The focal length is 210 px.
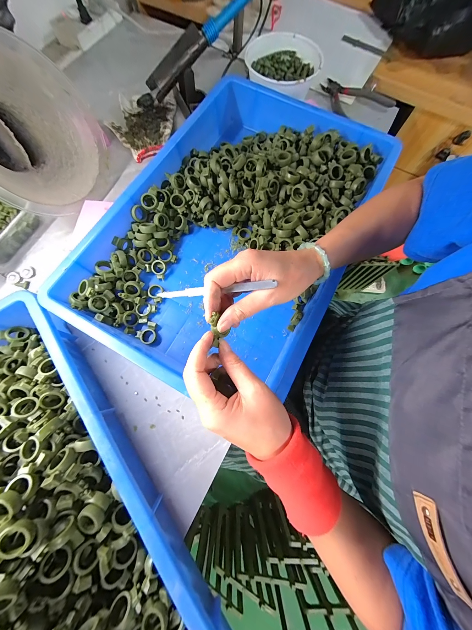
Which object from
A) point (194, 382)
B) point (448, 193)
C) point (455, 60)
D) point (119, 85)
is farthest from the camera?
point (119, 85)

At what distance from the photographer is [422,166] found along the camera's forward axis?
0.665 meters

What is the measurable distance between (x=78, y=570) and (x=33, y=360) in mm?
243

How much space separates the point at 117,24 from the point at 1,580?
1.175m

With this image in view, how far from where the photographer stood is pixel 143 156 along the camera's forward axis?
0.466 m

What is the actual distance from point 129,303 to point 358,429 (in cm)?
40.0

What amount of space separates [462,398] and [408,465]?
0.072 m

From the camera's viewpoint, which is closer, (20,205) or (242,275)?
(242,275)

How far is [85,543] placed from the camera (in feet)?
0.768

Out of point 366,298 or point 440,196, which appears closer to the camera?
point 440,196

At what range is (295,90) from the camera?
467 millimetres

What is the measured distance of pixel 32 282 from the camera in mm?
391

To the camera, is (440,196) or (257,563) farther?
(257,563)

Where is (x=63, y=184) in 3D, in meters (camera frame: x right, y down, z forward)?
(-0.337, -0.255, 0.411)

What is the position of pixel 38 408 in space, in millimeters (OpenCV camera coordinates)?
(-250, 119, 268)

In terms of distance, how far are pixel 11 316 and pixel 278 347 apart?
1.338ft

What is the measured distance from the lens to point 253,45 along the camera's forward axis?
50.8 cm

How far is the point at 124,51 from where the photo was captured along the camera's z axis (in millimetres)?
650

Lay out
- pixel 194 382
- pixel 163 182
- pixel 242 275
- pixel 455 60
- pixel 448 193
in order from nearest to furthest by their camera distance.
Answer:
pixel 194 382 < pixel 242 275 < pixel 448 193 < pixel 163 182 < pixel 455 60

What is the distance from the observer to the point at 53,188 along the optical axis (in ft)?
1.323

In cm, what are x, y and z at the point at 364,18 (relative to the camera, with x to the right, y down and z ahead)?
(37.7, -86.9, 61.8)

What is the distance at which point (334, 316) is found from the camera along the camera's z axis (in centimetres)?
46.2

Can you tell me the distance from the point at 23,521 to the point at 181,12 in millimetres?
1177
